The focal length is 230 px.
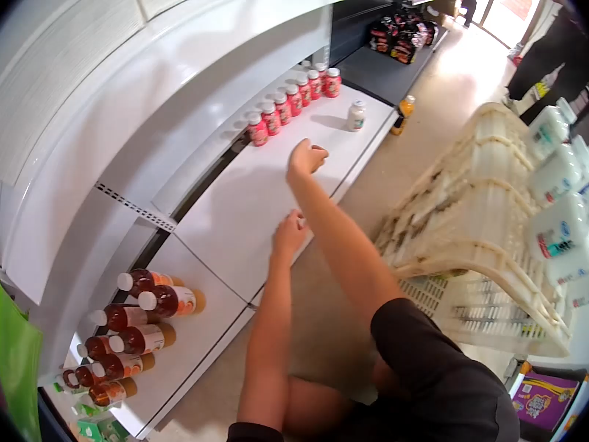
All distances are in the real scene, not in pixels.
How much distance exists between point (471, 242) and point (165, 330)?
0.736m

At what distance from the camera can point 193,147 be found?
1.661 feet

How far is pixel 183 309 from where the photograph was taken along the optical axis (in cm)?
46.9

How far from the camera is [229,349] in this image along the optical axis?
576 mm

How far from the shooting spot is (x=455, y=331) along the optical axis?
524mm

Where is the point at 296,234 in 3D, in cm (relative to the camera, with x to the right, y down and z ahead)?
(0.5, 3.2, 54.7)

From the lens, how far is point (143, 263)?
626mm

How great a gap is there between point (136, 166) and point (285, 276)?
1.339 ft

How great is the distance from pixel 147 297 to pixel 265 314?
24.4 cm

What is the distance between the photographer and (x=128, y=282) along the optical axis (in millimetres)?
385

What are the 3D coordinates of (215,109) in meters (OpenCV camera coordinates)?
(-0.195, -0.278, 0.489)

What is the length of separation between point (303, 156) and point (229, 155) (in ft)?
1.677

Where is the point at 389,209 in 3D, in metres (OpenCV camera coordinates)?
(0.343, -0.042, 0.770)

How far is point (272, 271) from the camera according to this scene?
0.472 metres

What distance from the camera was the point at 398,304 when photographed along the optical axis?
246 millimetres

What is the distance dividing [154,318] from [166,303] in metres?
0.189

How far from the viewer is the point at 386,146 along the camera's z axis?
878 millimetres

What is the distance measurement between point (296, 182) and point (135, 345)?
0.547m
